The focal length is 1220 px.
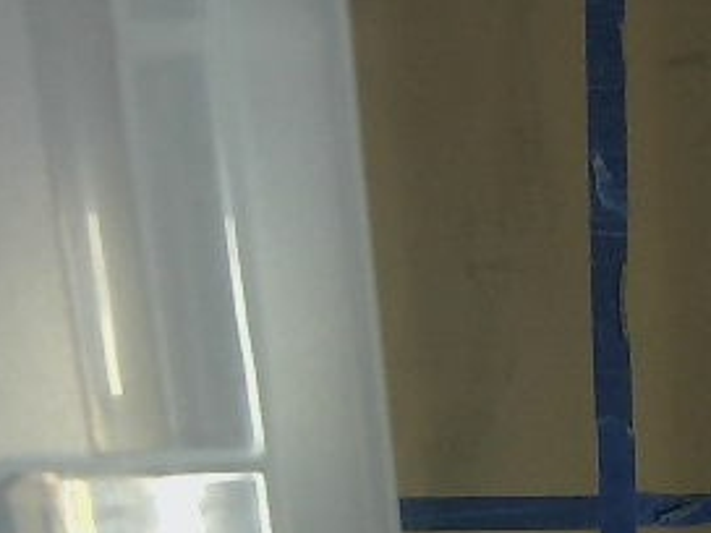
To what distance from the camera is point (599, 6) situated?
0.30m

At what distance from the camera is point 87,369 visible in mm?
337

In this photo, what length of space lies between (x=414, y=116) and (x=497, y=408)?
0.08 meters

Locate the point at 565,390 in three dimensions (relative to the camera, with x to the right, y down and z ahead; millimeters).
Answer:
(55, 33, 318)

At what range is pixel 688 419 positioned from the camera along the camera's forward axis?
0.31 m

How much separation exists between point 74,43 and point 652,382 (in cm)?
17.1

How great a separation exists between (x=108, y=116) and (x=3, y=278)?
0.05 metres

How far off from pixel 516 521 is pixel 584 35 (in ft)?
0.43

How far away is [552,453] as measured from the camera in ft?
1.05

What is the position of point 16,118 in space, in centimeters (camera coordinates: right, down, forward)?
(-8.5, -3.7, 32.8)

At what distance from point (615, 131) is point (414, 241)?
0.06m

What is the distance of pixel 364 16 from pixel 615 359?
10.8cm

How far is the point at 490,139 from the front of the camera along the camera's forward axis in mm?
310

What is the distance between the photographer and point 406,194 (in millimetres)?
316

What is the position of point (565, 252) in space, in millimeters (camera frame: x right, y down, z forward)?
(54, -4, 311)

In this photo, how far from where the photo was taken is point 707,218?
30.3 cm

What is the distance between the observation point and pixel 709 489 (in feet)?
1.03

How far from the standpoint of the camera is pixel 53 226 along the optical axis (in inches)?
13.04
